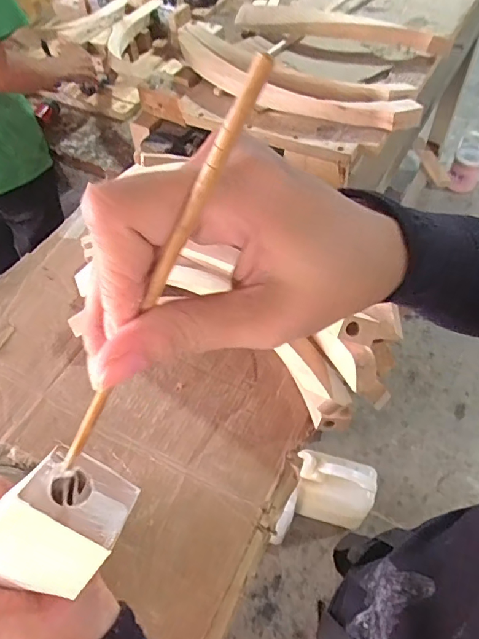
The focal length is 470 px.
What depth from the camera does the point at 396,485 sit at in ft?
4.446

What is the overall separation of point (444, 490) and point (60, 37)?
5.298 feet

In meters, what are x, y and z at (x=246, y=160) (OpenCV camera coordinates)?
(0.002, -0.047, 0.139)

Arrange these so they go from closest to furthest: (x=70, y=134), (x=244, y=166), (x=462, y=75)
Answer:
(x=244, y=166), (x=70, y=134), (x=462, y=75)

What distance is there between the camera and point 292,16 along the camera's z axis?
3.140ft

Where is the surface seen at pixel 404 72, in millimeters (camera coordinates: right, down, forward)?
(309, -462, 881)

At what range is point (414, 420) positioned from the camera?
4.707 feet

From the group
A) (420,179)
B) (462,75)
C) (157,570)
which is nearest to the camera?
(157,570)

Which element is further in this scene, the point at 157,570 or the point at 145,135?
the point at 145,135

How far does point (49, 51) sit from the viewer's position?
4.131ft

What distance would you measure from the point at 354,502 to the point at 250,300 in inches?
43.44

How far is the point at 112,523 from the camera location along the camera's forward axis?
7.79 inches

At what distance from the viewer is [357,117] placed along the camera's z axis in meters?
0.787

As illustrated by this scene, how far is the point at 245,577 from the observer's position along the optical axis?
0.574 meters

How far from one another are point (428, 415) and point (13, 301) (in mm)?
1188

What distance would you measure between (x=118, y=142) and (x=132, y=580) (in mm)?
940

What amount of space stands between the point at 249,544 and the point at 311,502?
25.54 inches

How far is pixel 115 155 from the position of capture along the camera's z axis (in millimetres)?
1088

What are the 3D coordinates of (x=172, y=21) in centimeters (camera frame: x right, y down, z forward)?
(-18.7, -82.7, 130.6)

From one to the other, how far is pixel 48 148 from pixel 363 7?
781mm

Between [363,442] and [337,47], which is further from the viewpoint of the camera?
[363,442]

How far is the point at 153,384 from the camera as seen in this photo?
729 mm

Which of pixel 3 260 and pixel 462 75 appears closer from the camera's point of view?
pixel 3 260
